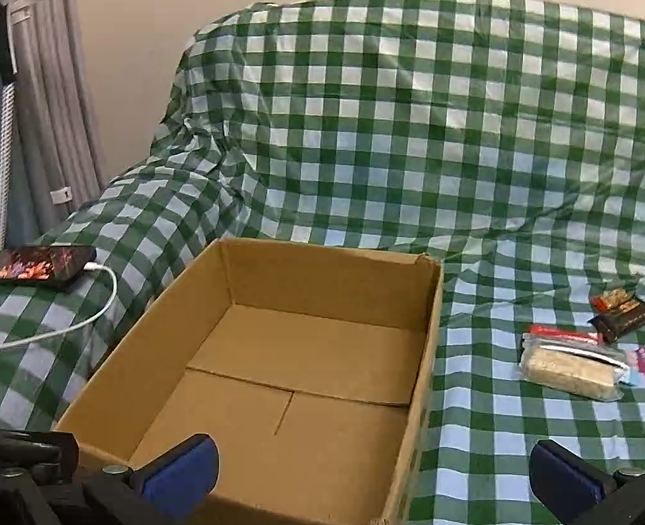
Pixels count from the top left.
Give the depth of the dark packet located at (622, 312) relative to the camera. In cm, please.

57.6 cm

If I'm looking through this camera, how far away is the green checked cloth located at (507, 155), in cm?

73.4 cm

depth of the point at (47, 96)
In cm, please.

91.0 cm

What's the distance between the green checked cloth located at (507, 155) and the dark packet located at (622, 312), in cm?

31.5 cm

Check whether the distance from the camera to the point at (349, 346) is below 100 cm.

Yes

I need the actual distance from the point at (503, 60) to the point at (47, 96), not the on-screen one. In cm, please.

93.3 cm

